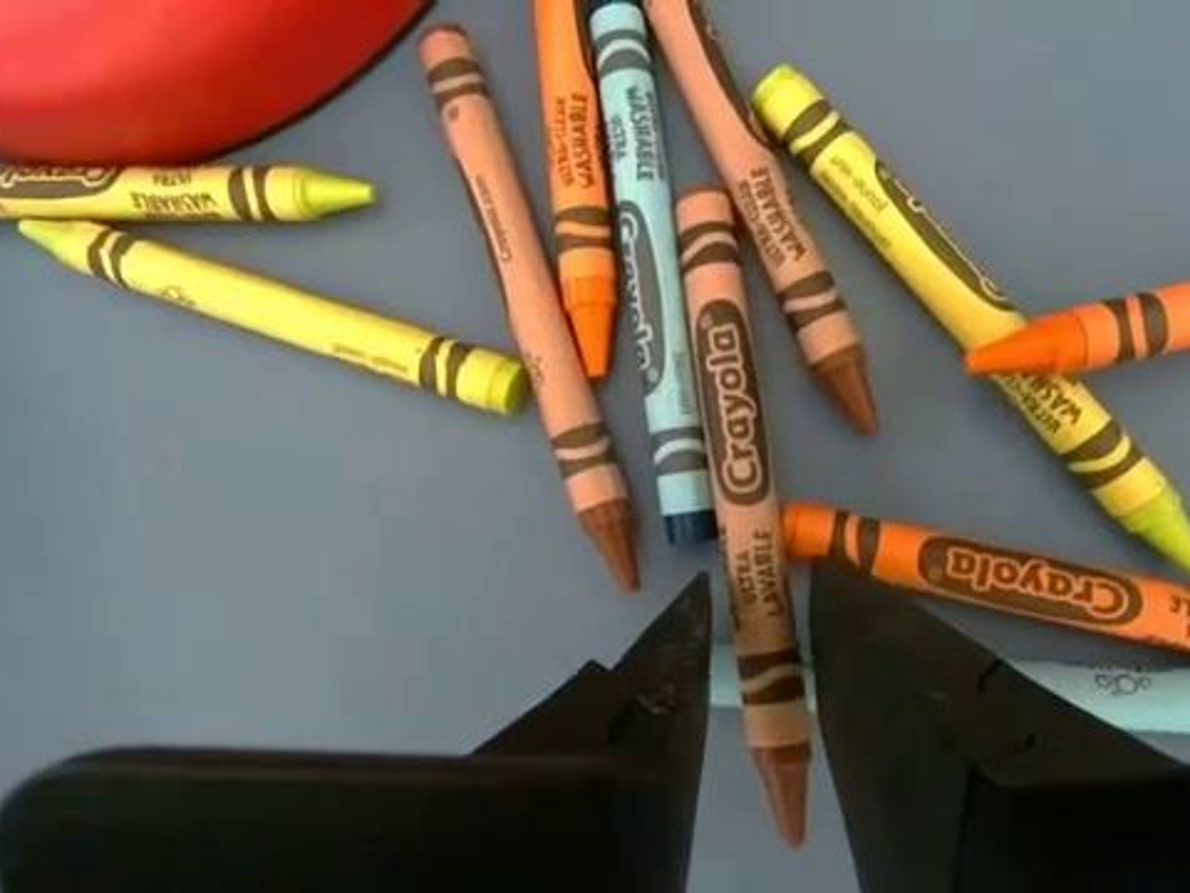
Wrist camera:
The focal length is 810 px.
Question: what depth is the yellow crayon seen at (x=467, y=373) at
Measure in centimetres.
Answer: Estimated at 11.9 cm.

Question: Find the real distance, not the image one, between the yellow crayon seen at (x=467, y=373) and the brown crayon seen at (x=710, y=249). Measure in centimetres.
Answer: Looks like 4.0 cm.

Question: Figure out the length of the brown crayon seen at (x=710, y=249). Measure in centimetres.
Answer: It's about 9.1 cm long.

